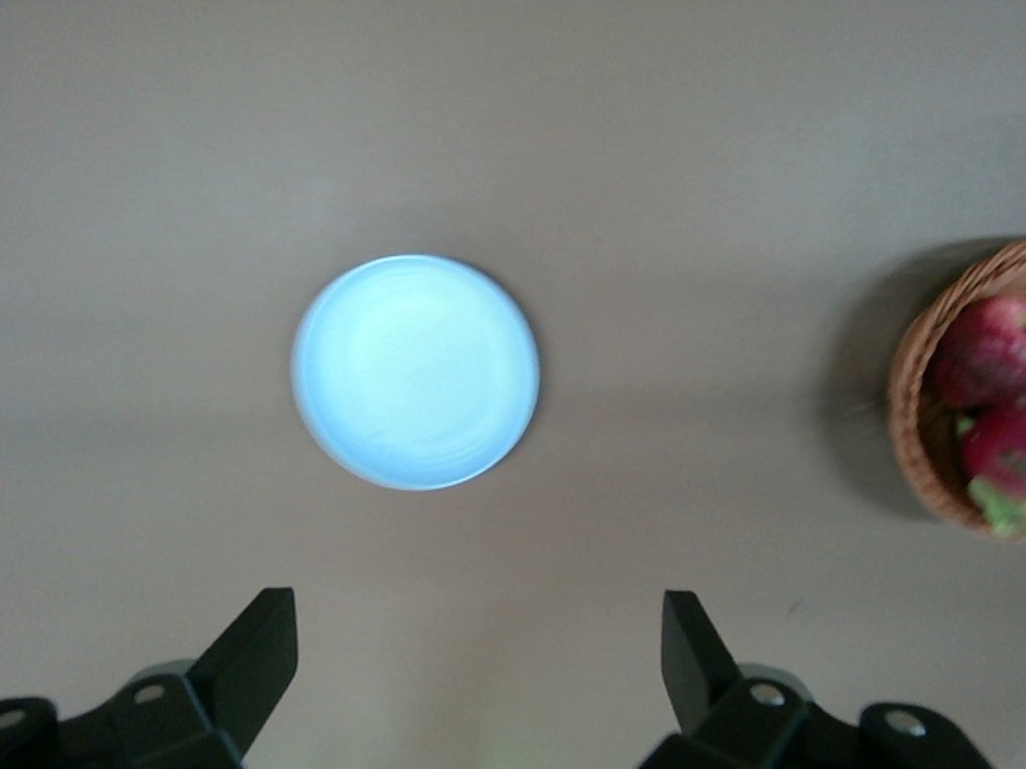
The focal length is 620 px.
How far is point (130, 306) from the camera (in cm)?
52.8
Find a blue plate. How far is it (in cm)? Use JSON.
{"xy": [414, 356], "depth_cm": 52.8}
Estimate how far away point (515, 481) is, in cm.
55.8
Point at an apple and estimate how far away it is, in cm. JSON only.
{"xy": [978, 364], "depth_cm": 43.7}
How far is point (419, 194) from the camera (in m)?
0.502
